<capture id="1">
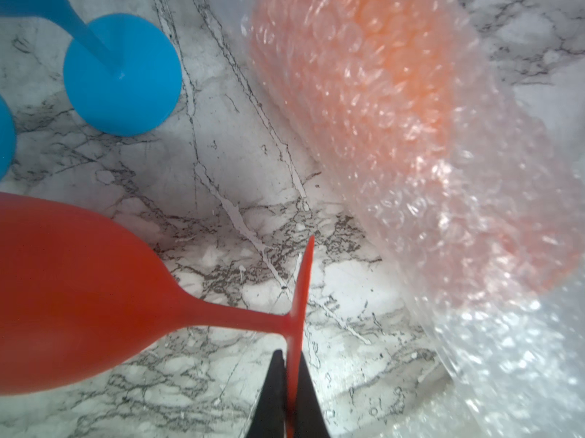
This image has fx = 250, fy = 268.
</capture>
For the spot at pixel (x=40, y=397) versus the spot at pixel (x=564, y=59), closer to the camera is the spot at pixel (x=40, y=397).
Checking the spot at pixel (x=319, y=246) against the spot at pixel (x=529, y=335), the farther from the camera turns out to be the spot at pixel (x=319, y=246).
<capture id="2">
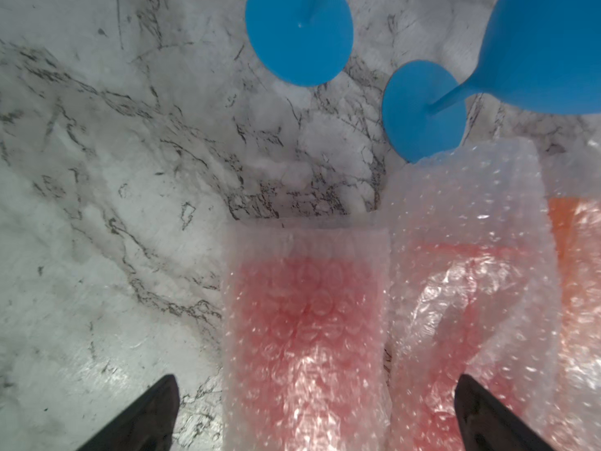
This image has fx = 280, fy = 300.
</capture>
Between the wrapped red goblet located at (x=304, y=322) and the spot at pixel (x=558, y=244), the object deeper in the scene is the spot at pixel (x=558, y=244).
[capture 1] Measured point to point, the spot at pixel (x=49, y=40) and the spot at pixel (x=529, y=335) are 29.8 centimetres apart.
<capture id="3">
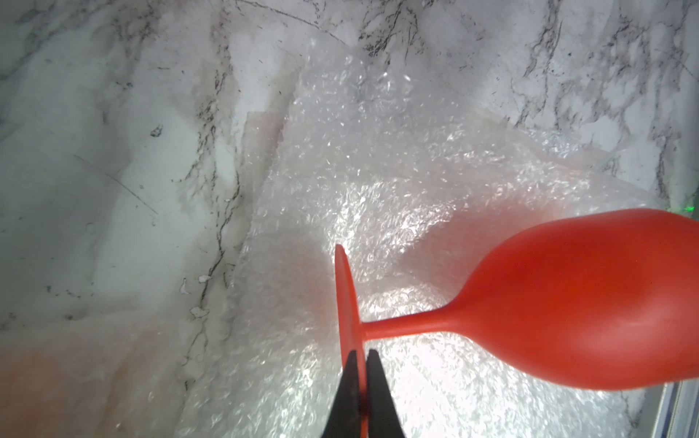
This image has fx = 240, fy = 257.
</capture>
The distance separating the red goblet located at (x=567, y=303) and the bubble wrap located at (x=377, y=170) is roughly 11.5 centimetres.
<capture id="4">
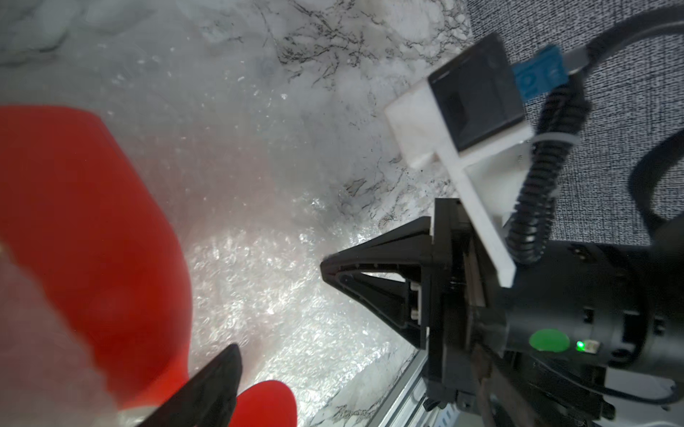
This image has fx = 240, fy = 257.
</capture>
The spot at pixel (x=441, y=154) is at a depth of 8.3 centimetres.
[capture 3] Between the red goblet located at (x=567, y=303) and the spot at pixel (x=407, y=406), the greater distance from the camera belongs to the spot at pixel (x=407, y=406).
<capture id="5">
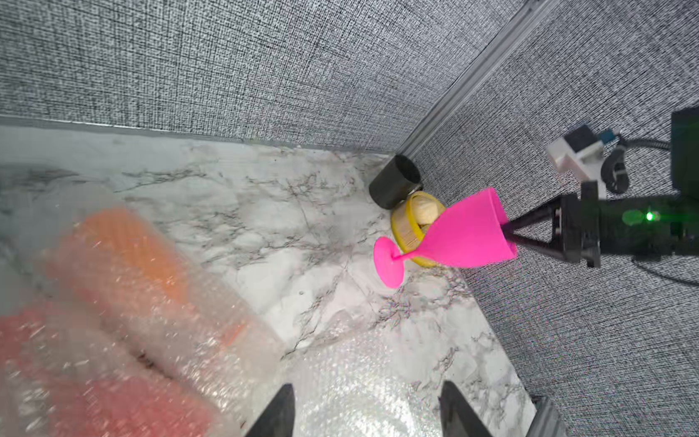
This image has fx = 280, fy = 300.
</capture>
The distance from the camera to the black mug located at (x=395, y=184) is 61.1 centimetres.
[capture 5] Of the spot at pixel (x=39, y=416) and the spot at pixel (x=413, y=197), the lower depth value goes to the spot at pixel (x=39, y=416).
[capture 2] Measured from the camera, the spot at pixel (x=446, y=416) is 14.9 centimetres away.
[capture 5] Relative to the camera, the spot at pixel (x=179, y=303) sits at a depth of 26.6 centimetres.
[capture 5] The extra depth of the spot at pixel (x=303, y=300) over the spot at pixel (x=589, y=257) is 14.8 centimetres.
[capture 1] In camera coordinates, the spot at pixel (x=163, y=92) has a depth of 15.9 centimetres.
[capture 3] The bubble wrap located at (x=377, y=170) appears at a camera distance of 16.4 centimetres.
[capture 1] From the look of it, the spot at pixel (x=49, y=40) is 15.2 centimetres from the camera.
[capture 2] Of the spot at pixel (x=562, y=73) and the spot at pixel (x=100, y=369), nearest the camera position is the spot at pixel (x=562, y=73).
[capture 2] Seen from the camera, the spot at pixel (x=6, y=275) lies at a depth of 15.9 centimetres.
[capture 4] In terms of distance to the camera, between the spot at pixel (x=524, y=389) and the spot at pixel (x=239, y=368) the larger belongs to the spot at pixel (x=239, y=368).
